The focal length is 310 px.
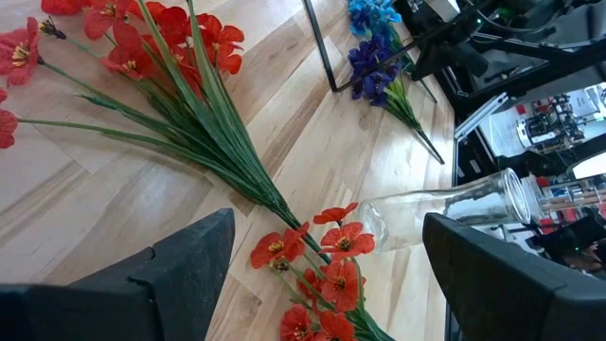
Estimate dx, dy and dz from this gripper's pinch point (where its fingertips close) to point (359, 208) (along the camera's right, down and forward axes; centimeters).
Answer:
(4.8, 1.9, 22.1)

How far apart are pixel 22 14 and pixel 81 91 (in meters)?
0.046

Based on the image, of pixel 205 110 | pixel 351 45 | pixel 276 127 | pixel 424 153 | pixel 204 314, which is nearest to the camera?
pixel 204 314

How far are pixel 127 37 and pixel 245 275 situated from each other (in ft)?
0.524

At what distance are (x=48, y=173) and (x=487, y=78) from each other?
824 mm

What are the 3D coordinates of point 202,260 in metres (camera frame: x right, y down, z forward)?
(-0.027, 0.023, 0.080)

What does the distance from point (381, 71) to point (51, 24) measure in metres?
0.302

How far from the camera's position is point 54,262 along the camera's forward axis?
0.461 ft

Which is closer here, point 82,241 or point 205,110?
point 82,241

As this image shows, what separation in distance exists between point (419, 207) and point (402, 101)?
0.220 metres

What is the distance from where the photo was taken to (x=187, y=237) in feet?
0.266

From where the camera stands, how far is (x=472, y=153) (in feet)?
2.664

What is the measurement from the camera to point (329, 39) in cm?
39.6

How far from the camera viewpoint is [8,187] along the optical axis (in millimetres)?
137

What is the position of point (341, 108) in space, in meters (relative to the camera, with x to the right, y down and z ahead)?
(0.043, -0.077, 0.366)

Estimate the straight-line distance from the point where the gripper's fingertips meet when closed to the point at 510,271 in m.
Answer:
0.055

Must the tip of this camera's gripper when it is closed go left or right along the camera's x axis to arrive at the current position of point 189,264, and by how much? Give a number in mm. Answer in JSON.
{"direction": "left", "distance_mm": 38}

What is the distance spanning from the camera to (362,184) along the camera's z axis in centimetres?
35.1

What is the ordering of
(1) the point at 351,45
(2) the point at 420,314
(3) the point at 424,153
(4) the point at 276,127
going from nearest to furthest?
(4) the point at 276,127, (2) the point at 420,314, (1) the point at 351,45, (3) the point at 424,153

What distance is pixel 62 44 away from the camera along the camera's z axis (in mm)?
167

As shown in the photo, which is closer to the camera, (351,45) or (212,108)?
(212,108)

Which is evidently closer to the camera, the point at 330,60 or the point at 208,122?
the point at 208,122

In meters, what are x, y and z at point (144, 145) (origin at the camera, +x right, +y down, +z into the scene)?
(-0.098, -0.017, 0.186)

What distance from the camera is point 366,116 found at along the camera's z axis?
407 mm

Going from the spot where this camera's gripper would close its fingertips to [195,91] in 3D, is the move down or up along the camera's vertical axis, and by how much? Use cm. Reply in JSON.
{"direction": "up", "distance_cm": 7.0}

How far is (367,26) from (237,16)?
246mm

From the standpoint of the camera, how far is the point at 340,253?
0.195 meters
